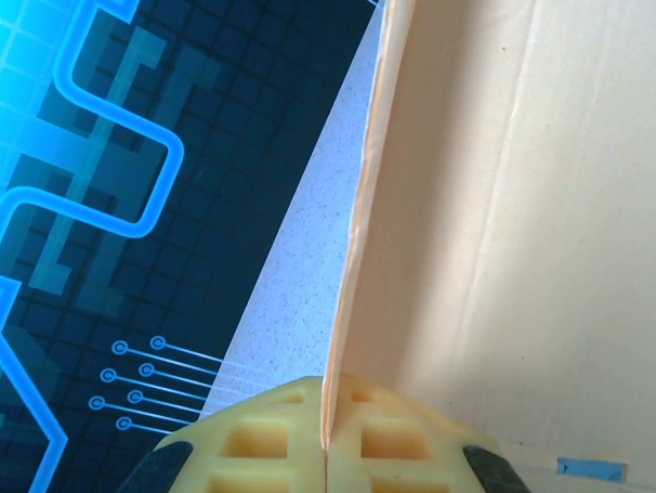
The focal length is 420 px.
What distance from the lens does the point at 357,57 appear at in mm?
523

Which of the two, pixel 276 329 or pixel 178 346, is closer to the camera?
pixel 276 329

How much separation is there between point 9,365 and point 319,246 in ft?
1.25

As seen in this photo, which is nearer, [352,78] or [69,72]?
[69,72]

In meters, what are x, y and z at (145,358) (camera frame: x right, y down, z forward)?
(-0.225, 0.137, 0.514)

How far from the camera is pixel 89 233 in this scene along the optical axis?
1.540 ft

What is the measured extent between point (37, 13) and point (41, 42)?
2.8 cm

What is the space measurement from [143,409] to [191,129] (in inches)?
13.78

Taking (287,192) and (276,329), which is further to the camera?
(287,192)

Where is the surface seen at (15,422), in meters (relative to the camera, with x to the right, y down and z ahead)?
(-0.361, 0.203, 0.477)

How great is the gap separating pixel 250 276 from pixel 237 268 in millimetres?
20

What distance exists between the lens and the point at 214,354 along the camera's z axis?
1.782ft

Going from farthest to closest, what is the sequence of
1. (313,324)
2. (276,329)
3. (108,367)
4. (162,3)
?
1. (108,367)
2. (162,3)
3. (276,329)
4. (313,324)

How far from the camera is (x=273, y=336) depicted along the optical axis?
1.411 ft

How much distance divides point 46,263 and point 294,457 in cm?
50.5

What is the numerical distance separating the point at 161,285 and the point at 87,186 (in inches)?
5.48

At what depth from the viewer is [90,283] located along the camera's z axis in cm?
47.9

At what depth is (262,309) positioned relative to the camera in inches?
19.30

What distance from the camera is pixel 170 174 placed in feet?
1.60

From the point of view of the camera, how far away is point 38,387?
1.569ft

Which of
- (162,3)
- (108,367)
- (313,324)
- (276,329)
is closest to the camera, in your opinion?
(313,324)

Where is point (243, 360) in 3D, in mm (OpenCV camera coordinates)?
(-97, 130, 482)

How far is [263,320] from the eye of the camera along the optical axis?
0.47m
